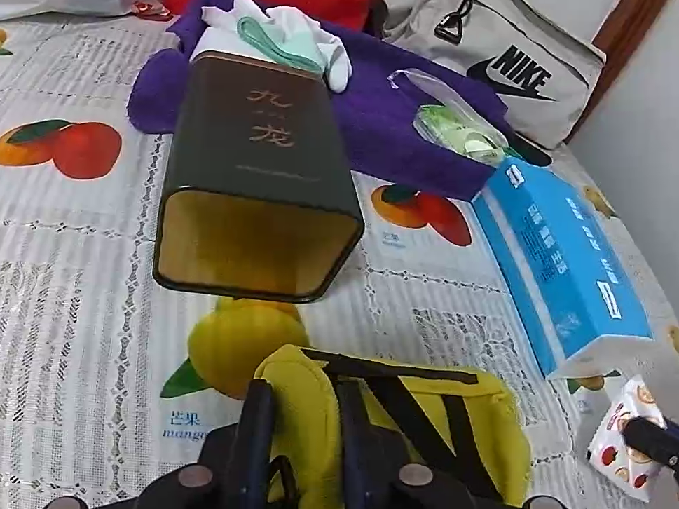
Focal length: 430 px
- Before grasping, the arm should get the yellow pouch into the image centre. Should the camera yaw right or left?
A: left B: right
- B: right
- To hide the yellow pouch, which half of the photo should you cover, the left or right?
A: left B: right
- B: right
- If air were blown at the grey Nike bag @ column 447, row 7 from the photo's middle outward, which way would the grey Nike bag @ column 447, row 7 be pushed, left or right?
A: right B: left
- A: right
